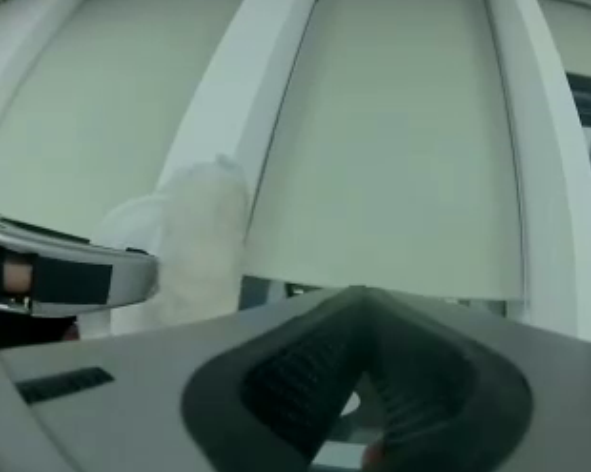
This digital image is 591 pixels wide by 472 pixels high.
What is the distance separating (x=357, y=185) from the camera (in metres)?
0.785

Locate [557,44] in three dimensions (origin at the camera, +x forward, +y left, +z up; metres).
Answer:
(0.683, -1.070, 0.734)

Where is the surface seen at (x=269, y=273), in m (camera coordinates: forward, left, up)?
(0.801, 0.067, -0.097)

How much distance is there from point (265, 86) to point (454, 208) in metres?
0.647

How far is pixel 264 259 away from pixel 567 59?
1.367 metres

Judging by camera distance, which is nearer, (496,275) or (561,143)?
(561,143)

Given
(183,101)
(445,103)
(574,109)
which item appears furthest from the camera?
(183,101)

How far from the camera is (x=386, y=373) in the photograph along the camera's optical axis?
10.6 cm

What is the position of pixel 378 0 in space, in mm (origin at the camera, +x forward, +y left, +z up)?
(896, -303, 968)

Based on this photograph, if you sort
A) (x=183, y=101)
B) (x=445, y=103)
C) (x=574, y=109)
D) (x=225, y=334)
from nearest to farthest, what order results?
(x=225, y=334) → (x=574, y=109) → (x=445, y=103) → (x=183, y=101)

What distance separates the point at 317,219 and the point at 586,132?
106.6 cm

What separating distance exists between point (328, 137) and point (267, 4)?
0.547 meters

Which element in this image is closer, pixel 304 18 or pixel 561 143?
pixel 561 143

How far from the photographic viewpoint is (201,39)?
1.062 meters

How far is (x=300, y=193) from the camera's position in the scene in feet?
2.693

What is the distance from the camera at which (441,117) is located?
754 millimetres

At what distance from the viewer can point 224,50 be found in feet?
2.624

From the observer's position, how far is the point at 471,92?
741 millimetres

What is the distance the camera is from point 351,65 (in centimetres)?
86.1

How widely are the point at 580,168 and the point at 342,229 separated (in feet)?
2.071

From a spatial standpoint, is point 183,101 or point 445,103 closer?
point 445,103

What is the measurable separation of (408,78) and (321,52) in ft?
1.131

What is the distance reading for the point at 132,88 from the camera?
108.5 centimetres
